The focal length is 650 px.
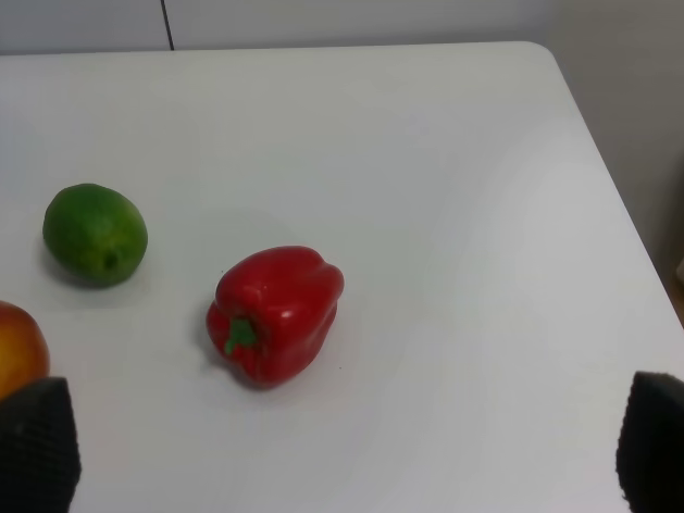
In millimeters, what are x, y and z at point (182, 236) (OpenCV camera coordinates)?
(-120, -15, 493)

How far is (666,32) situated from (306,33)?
1.295 feet

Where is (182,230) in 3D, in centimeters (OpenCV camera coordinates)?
(-12.1, -1.9, 49.7)

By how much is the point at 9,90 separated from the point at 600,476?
0.586 m

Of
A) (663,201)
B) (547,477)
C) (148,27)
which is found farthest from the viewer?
(663,201)

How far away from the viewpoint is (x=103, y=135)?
572 mm

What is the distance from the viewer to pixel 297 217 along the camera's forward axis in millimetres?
509

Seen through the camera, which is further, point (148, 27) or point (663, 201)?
point (663, 201)

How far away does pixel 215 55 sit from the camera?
661 mm

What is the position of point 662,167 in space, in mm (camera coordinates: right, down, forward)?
(434, -120, 899)

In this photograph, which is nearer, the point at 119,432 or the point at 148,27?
the point at 119,432

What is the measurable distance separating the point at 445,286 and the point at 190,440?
0.662 feet

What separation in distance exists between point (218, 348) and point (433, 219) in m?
0.203

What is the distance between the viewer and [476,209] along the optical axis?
0.521 m

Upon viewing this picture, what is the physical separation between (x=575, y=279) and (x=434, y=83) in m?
0.259

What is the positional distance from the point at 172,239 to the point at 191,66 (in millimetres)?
235

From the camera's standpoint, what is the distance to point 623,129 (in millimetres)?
836

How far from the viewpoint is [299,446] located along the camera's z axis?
385 mm

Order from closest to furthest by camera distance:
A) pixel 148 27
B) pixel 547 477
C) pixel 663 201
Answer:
pixel 547 477, pixel 148 27, pixel 663 201

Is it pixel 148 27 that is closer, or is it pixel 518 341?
pixel 518 341

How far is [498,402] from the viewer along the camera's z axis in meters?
0.406

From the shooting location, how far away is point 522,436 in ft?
1.285

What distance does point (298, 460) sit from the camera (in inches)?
14.94
